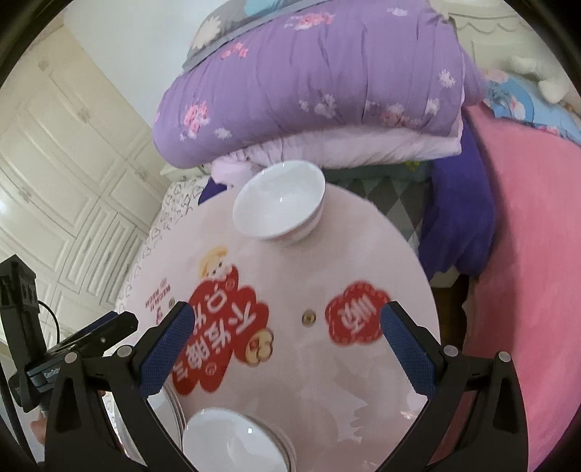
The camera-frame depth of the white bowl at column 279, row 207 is 12.3 inches.
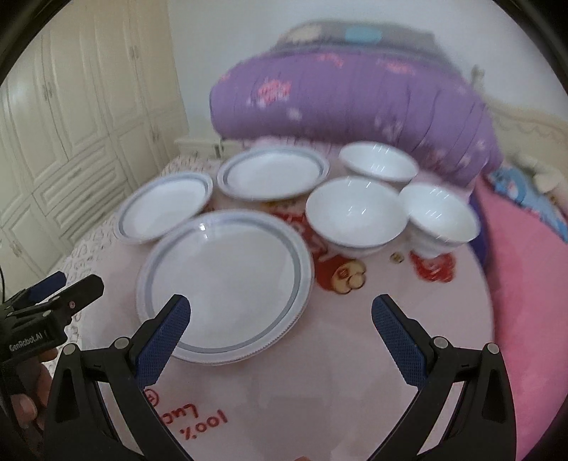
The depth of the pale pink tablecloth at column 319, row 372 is 6.6 inches.
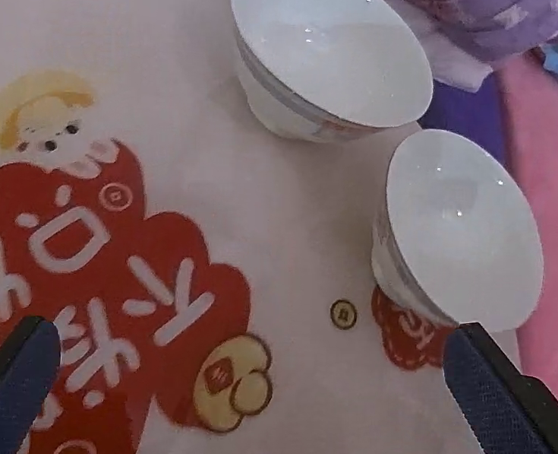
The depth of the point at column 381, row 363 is 11.7 inches.
